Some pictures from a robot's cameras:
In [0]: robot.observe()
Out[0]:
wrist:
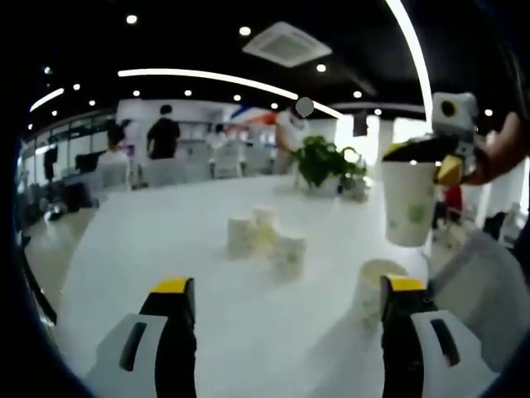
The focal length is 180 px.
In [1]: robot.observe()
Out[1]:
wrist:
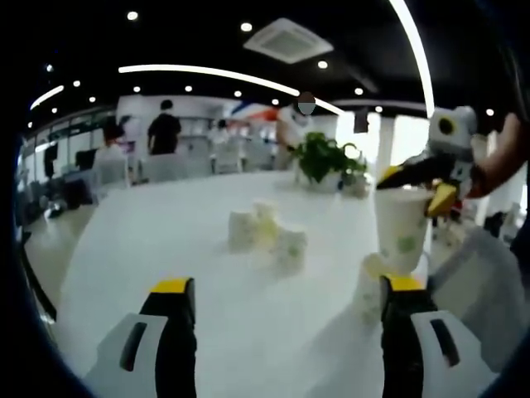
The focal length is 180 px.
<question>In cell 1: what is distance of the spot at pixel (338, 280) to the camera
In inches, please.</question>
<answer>11.2 inches</answer>
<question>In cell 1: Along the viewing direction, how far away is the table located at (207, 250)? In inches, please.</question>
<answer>13.2 inches</answer>
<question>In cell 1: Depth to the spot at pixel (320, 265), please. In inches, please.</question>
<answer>12.7 inches</answer>
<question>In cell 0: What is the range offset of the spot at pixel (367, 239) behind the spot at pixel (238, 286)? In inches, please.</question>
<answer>7.6 inches</answer>
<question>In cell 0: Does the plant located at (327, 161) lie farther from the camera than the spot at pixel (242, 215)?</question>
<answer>yes</answer>
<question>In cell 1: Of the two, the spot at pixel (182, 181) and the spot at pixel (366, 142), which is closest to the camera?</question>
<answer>the spot at pixel (182, 181)</answer>
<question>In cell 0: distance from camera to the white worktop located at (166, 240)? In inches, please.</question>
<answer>14.1 inches</answer>
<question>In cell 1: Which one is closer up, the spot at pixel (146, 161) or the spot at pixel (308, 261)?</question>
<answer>the spot at pixel (308, 261)</answer>
